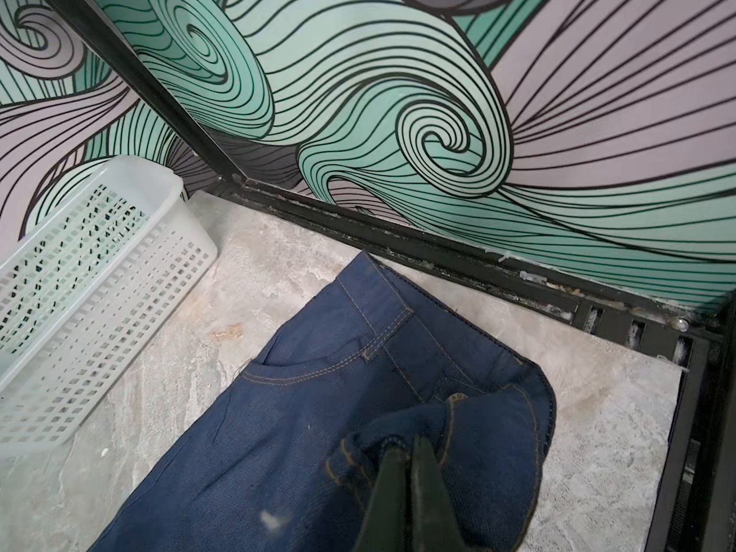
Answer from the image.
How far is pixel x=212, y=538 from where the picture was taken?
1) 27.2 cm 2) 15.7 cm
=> 1
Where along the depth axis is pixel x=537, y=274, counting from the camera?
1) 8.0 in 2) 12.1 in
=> 2
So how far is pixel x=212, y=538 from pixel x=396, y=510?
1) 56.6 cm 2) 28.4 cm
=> 2
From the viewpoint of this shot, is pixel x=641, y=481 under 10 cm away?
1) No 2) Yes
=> 1
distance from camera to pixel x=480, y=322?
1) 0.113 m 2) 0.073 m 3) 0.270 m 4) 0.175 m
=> 3
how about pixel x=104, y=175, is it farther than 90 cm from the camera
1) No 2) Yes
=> 1
